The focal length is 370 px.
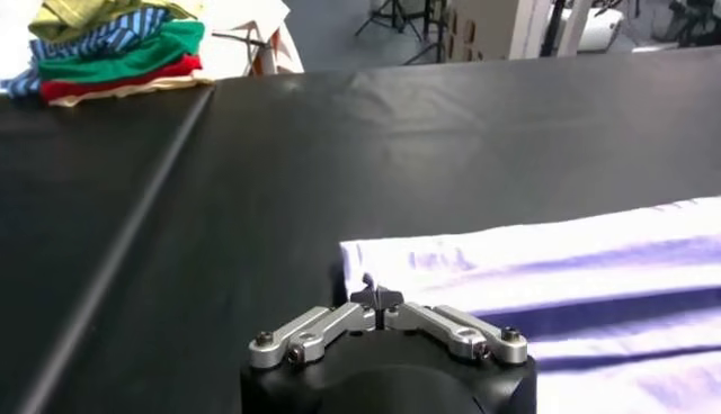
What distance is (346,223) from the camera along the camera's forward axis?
33.0 centimetres

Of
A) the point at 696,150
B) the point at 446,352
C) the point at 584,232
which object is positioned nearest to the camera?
the point at 446,352

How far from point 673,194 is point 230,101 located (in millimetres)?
521

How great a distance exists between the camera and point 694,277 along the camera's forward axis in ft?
0.84

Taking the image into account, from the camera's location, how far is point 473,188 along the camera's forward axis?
0.36 meters

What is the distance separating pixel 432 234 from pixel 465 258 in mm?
46

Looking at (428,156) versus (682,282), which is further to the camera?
(428,156)

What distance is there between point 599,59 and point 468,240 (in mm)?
483

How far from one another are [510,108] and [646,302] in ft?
0.96

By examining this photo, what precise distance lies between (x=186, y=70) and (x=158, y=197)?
0.922ft

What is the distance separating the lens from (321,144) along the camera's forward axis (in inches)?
16.77

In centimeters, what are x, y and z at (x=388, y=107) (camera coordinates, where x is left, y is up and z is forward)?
(-3.6, 13.1, 48.4)

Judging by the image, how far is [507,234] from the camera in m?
0.28

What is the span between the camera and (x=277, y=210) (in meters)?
0.34

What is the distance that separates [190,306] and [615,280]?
30.2cm

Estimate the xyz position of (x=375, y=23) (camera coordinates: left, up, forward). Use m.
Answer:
(-0.133, 1.654, 3.300)

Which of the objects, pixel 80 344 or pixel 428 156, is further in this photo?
pixel 428 156

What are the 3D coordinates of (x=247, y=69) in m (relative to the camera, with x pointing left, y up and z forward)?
(0.206, 0.252, 0.670)

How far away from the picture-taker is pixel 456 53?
68.25 inches

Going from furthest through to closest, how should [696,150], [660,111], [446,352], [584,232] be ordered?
[660,111]
[696,150]
[584,232]
[446,352]

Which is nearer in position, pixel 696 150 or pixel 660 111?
pixel 696 150

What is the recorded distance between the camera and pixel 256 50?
0.72 meters

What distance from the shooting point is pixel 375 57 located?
2708mm
